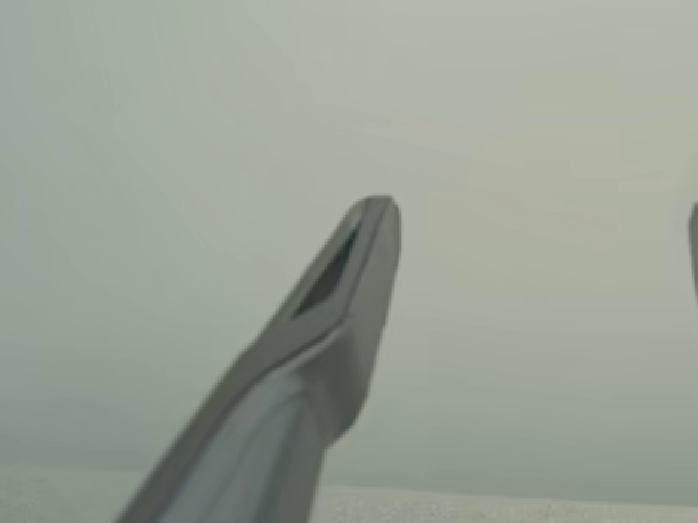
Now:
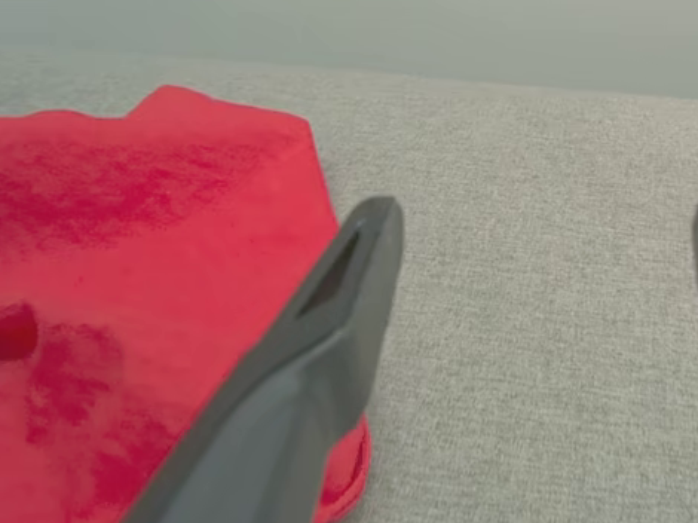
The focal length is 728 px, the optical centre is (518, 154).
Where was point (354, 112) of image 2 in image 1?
out of view
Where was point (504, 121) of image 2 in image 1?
out of view
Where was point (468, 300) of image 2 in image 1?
out of view
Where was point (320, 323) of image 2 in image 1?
on the gripper
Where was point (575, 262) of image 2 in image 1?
out of view
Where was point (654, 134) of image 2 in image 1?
out of view
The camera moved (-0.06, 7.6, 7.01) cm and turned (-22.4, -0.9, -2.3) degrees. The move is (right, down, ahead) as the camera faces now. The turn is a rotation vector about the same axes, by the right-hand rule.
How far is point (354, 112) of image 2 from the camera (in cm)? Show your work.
Same point in image 1: out of view, so can't triangulate
Estimated depth ≈ 40.1 cm
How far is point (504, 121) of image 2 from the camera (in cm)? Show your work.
Same point in image 1: out of view, so can't triangulate
Estimated depth ≈ 39.9 cm
